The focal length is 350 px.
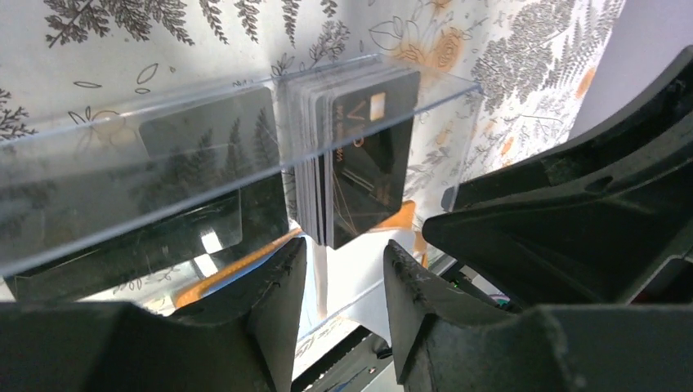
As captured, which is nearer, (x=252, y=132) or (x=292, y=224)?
(x=252, y=132)

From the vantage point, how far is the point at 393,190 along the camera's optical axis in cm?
19.8

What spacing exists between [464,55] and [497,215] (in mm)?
143

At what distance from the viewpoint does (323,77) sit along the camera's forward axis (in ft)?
0.518

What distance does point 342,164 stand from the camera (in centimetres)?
16.1

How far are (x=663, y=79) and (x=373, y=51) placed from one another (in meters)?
0.123

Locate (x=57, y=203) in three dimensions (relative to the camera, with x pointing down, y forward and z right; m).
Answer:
(0.001, 0.121, -0.101)

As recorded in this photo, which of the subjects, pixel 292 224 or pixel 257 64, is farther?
pixel 292 224

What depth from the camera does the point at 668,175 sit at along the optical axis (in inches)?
4.10

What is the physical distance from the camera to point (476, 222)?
0.500 feet

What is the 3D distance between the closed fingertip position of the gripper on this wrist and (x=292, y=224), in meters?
0.067

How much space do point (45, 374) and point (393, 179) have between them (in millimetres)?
172

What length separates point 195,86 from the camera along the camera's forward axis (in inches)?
5.23

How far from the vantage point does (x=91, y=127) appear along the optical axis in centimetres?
11.7

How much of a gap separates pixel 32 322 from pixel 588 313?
5.3 centimetres

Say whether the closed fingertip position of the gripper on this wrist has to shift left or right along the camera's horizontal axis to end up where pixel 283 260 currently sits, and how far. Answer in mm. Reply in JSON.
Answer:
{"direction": "left", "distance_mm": 18}

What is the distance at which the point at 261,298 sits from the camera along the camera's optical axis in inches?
3.21

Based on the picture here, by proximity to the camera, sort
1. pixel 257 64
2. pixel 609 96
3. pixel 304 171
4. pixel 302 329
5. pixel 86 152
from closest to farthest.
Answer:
pixel 86 152 < pixel 257 64 < pixel 304 171 < pixel 302 329 < pixel 609 96

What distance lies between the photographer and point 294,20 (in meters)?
0.146

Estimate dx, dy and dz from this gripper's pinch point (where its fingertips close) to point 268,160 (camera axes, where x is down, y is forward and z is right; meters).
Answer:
(-0.038, 0.020, -0.036)

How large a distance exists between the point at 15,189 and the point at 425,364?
0.134m

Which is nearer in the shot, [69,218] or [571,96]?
[69,218]

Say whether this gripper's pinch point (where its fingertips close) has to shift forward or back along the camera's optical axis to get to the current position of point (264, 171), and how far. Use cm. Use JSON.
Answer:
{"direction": "forward", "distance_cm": 2.2}

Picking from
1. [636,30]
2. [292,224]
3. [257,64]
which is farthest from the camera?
[636,30]

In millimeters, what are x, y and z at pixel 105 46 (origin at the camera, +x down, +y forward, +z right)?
(-48, 109, -76)

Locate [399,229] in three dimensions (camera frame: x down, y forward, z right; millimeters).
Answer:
(19, 231, 33)

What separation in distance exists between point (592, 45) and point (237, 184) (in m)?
0.437
